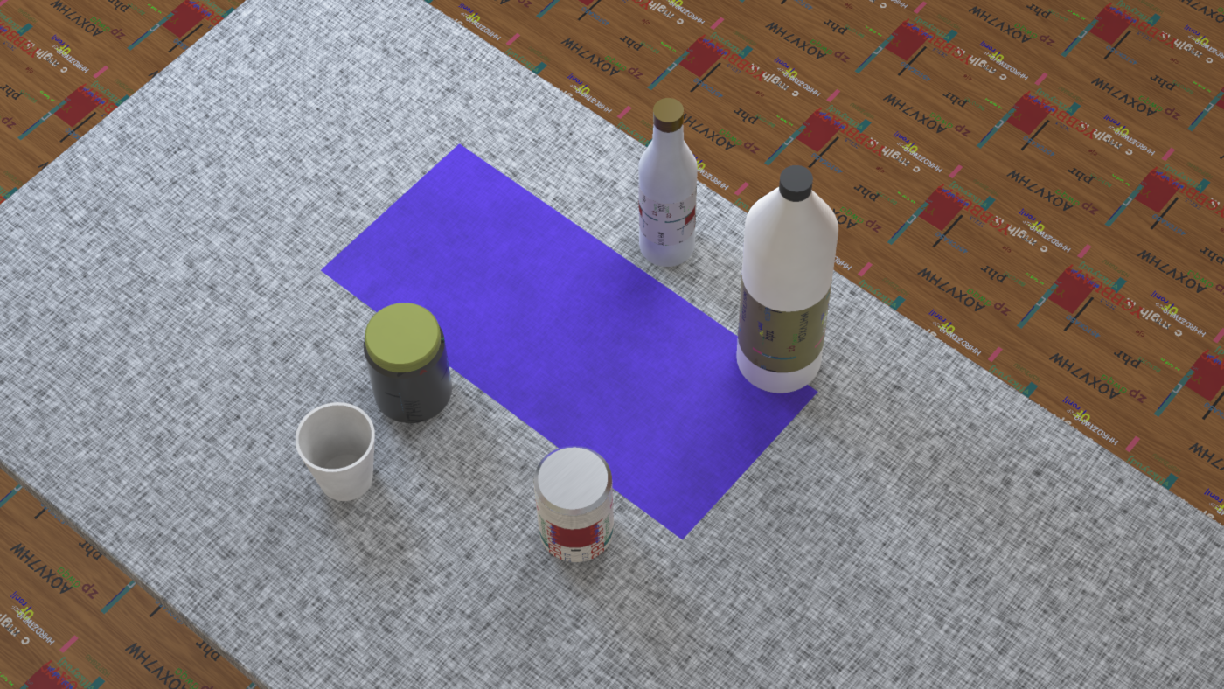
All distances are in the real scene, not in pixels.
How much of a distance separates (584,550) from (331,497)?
0.264 m

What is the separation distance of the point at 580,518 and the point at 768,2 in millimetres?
1659

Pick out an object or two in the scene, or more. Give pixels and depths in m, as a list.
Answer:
- can (574,504): 1.934 m
- cup (338,449): 2.080 m

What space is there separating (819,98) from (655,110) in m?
1.315

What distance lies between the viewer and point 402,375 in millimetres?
2026

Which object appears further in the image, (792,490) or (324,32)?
(324,32)

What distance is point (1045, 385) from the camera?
9.879ft

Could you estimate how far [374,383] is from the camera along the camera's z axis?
2.065m

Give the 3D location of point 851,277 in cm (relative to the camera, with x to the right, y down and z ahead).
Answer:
(36.2, -10.1, 311.5)

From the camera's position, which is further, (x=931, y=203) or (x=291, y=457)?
(x=931, y=203)

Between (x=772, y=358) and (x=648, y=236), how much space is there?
205 millimetres

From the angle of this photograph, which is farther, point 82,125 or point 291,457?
point 82,125

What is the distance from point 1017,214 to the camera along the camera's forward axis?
3.171 metres

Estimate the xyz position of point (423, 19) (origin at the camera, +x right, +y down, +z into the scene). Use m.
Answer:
(-0.218, -0.376, 2.391)

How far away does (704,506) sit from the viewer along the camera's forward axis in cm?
205.3

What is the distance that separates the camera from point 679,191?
209.3 cm

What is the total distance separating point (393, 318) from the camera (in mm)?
2040

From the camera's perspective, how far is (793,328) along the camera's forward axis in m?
2.014
